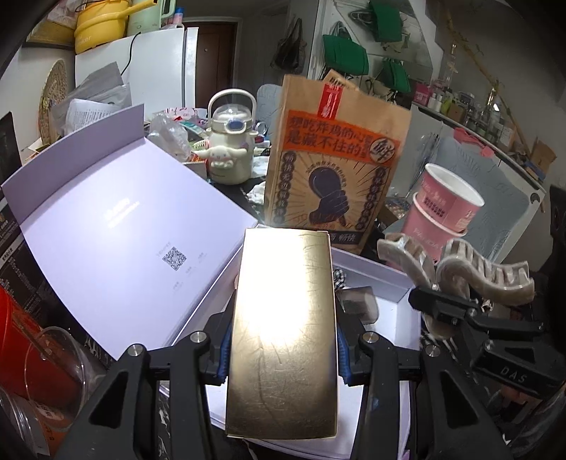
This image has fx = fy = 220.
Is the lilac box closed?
No, its lid is open.

I wonder if pixel (357, 98) is further away from the camera than the flat gold box at (283, 329).
Yep

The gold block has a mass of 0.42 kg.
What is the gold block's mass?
The gold block's mass is 0.42 kg.

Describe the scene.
A black gripper holds a scuffed, shiny gold block above an open pale lilac box. Behind it are a printed paper bag, a light-coloured kettle and stacked pink tubs. The surrounding room is cluttered, with a white cabinet and a dark door in the background.

How far off is the cream kettle at (230, 141) from whoever took this picture in cm? Leave out the unit.
36.6

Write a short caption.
A black gripper holds a shiny gold block over an open lilac box on a cluttered surface.

